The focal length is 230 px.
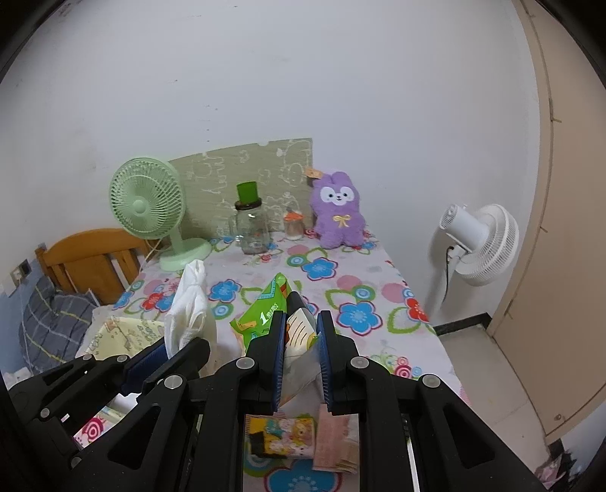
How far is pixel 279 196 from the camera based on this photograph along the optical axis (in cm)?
69.2

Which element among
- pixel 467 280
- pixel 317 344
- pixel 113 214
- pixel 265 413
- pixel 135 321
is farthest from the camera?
pixel 467 280

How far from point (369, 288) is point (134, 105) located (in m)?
0.88

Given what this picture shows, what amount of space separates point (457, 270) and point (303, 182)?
584 millimetres

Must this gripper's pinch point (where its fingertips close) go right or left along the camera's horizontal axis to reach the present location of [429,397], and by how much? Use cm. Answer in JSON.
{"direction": "right", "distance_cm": 4.0}

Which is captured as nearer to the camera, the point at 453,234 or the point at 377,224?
the point at 453,234

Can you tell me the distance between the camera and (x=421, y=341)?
32.8 centimetres

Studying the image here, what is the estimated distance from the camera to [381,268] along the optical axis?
1.694 feet

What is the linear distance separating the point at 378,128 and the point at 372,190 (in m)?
0.20

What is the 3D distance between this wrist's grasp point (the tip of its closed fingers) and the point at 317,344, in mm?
31

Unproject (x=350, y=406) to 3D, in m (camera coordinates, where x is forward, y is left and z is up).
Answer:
(0.065, -0.017, -0.049)

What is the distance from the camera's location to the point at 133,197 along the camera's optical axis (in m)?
0.42

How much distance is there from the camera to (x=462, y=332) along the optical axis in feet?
3.63

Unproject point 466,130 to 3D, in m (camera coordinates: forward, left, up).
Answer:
(0.572, -0.581, 0.453)

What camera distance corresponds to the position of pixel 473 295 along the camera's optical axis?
0.98m

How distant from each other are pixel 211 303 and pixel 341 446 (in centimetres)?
36.8

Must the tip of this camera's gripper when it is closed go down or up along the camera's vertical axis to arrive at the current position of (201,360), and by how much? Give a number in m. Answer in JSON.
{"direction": "down", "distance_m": 0.023}

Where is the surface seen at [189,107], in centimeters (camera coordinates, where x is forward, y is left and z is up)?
(52.4, 32.9, 44.9)

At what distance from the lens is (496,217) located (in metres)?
0.54

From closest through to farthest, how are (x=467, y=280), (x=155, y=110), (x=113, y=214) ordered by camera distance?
1. (x=113, y=214)
2. (x=155, y=110)
3. (x=467, y=280)

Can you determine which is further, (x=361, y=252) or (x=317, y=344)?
(x=361, y=252)

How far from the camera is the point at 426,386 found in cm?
6.2

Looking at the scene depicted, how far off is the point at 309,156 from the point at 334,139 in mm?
90

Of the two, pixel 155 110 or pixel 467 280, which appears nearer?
pixel 155 110

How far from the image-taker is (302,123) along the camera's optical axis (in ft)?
1.91

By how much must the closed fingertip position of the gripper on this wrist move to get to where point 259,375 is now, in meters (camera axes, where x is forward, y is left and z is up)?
(-0.054, 0.016, -0.005)
